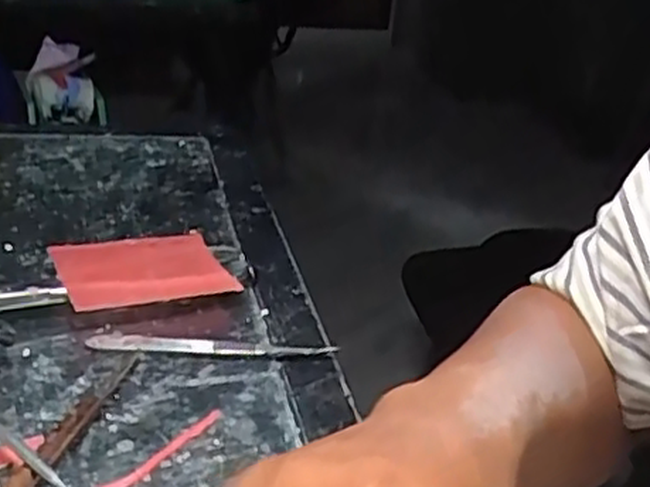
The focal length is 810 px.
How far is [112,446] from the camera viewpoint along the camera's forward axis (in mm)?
376

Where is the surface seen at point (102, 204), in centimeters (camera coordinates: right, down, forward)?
(-16.7, -2.9, 60.3)

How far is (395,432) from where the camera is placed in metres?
0.26

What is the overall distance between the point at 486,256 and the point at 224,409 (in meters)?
0.95

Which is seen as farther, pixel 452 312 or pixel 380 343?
pixel 380 343

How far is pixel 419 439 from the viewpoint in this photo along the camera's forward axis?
25.7 cm

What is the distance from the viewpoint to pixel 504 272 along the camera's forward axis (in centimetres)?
131.7

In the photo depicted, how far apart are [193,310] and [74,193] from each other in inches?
7.40

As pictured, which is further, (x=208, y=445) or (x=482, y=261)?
(x=482, y=261)

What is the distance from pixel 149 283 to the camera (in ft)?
1.57

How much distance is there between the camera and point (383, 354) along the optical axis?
1.76 metres

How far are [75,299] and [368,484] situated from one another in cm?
28.1

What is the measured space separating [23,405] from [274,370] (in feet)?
0.43

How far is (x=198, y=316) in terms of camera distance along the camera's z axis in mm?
481

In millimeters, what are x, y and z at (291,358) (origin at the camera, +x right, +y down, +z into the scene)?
(-19, 65, 451)

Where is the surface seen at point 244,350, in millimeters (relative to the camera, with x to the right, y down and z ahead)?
(-45, 59, 447)

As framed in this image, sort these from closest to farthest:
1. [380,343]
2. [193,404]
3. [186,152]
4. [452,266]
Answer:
[193,404], [186,152], [452,266], [380,343]

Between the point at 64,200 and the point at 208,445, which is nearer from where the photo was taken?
the point at 208,445

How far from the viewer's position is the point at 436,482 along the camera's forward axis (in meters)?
0.23

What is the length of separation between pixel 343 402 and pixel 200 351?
85 mm

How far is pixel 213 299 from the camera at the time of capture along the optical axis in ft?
1.60

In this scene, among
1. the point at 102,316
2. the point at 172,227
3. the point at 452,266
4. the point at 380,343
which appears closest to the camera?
the point at 102,316

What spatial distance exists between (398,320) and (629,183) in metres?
1.51
